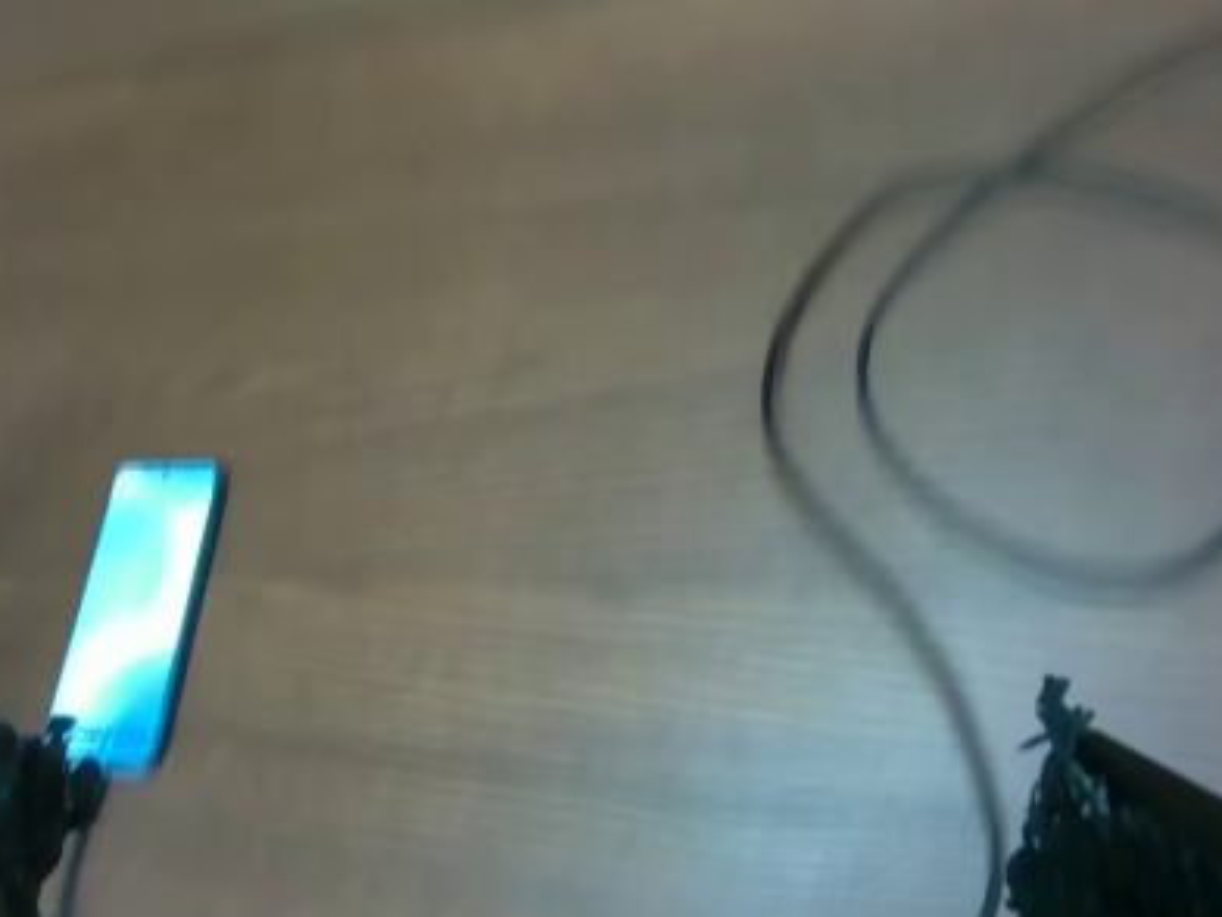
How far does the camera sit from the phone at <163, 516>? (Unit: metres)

0.552 metres

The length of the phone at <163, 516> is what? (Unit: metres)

0.161 metres

